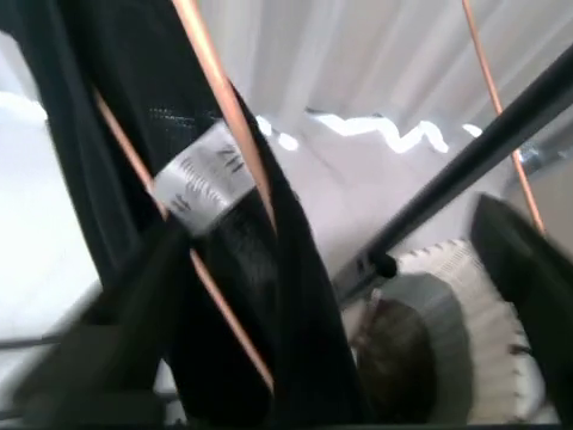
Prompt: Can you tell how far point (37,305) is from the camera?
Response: Approximately 953 mm

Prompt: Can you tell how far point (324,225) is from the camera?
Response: Approximately 1206 mm

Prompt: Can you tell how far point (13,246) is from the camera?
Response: Approximately 994 mm

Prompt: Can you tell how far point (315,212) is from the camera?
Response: Approximately 1220 mm

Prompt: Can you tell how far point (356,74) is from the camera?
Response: Approximately 1132 mm

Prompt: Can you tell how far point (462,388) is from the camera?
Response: Approximately 780 mm

